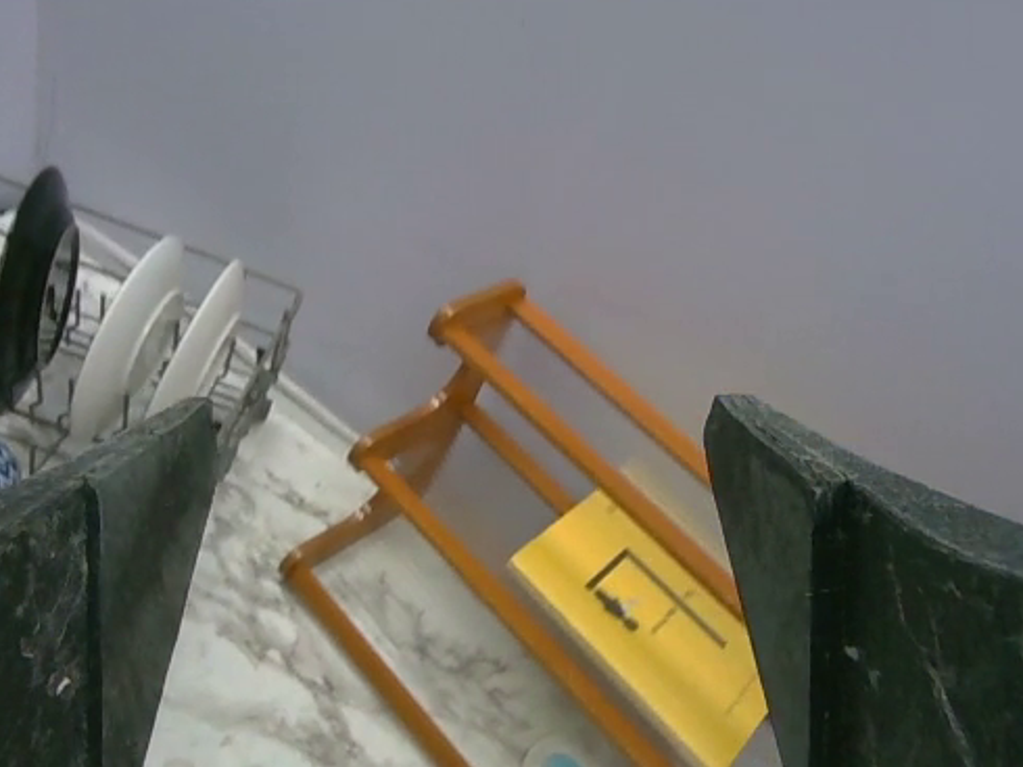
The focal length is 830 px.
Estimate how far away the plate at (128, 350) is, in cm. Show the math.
True size ≈ 19.0 cm
Opposite edges: (86, 440), (178, 241)
Apparent size = √((178 - 86)² + (440 - 241)²) = 219 px
Distance from the camera = focal length · true size / apparent size = 830 · 19.0 / 219 = 72.0 cm
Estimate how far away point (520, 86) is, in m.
0.671
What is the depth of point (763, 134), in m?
0.588
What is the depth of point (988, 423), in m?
0.585
